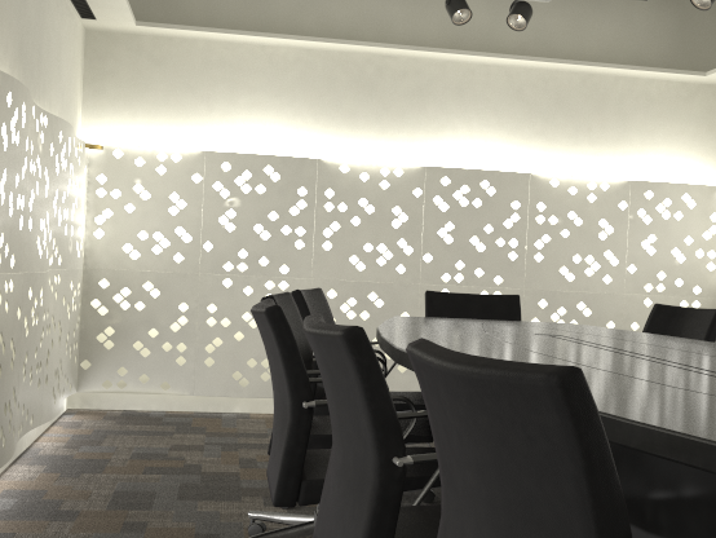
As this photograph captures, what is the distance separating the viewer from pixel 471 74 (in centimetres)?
649

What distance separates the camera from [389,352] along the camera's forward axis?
117 inches

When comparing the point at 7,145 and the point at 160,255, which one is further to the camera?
the point at 160,255

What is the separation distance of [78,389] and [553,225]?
2722mm

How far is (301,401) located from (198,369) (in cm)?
373

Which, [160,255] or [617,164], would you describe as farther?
[617,164]

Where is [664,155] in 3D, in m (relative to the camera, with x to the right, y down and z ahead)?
(1.80, -0.67, 6.63)

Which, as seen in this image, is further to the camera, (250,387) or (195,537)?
(250,387)

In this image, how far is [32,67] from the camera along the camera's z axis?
15.4 ft

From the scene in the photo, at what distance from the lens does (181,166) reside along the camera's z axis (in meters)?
6.19

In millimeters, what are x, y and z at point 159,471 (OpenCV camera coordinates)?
(-774, 794, 4566)

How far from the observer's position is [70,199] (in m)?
5.53

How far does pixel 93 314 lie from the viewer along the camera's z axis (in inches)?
241

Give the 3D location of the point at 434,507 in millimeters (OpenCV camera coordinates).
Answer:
(153, 473, 2262)

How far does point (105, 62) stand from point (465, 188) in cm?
207

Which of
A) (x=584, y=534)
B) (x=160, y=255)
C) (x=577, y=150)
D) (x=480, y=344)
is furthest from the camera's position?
(x=577, y=150)

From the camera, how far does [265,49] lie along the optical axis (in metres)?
6.36

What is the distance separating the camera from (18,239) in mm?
4258

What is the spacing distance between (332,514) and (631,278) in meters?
4.71

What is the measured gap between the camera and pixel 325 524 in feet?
7.01

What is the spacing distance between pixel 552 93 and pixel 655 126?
2.14 ft

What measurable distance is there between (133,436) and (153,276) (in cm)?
104

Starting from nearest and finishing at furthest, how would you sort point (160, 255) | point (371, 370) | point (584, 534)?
1. point (584, 534)
2. point (371, 370)
3. point (160, 255)
